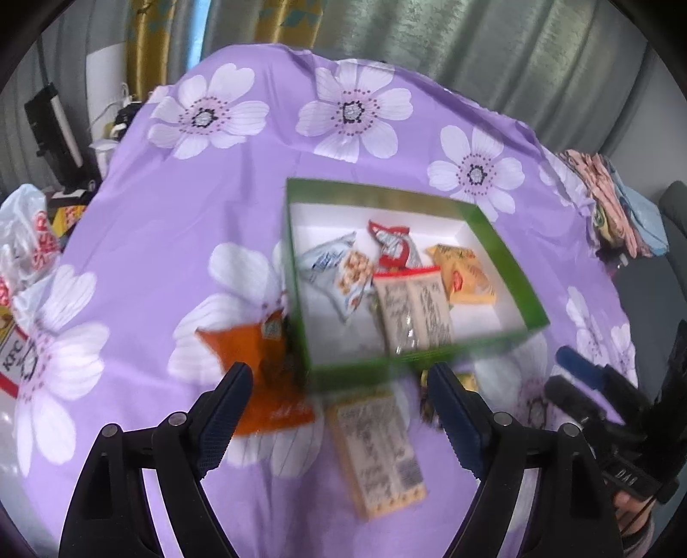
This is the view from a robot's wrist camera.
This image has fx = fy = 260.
Q: Camera-to-orange packet at pixel (253, 356) range?
A: Around 165 mm.
Q: The beige printed packet at pixel (378, 451) or the spot at (318, 94): which one is farther away from the camera?
A: The spot at (318, 94) is deeper.
Q: Does the spot at (230, 351) or the spot at (383, 134) sit farther from the camera?
A: The spot at (383, 134), it's more distant.
Q: From where this photo was taken, how far away is the spot at (478, 123)?
A: It's roughly 431 mm from the lens.
